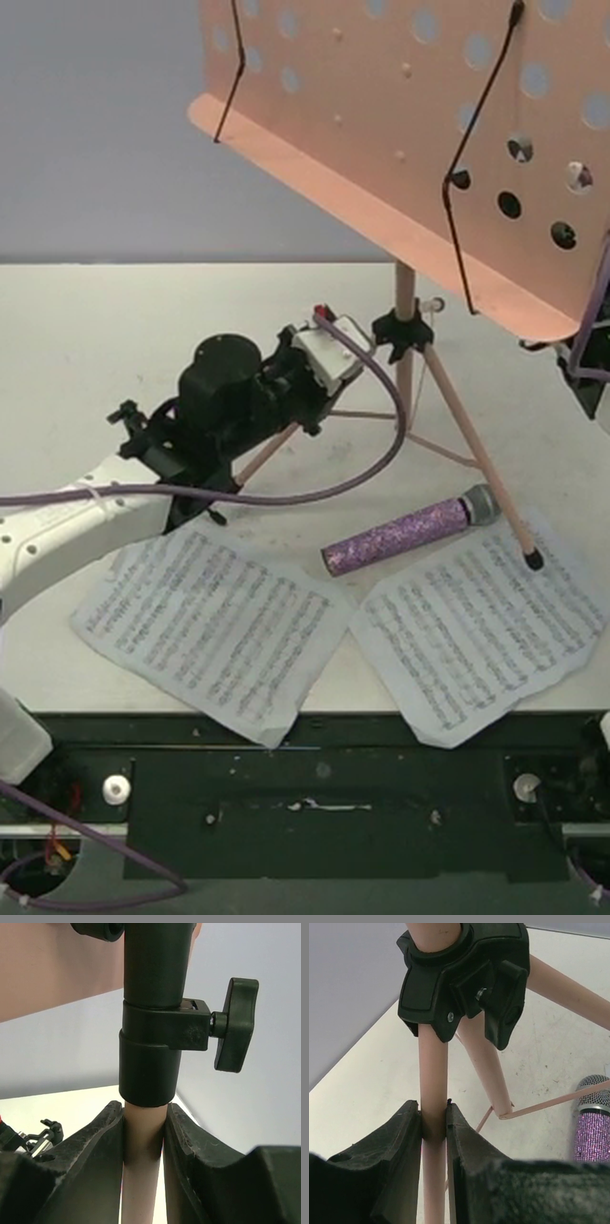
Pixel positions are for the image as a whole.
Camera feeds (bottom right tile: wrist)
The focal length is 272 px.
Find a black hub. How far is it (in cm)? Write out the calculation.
Position in the image: (463, 976)
Edges: (402, 986), (525, 986)
Span in the image = 525 - 402 = 123 px
Real span ≈ 4.8 cm
Distance = focal length * real span / span in the image = 272 * 4.8 / 123 = 10.6 cm
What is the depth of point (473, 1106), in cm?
42.0
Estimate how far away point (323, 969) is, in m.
0.470
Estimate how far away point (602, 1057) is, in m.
0.399
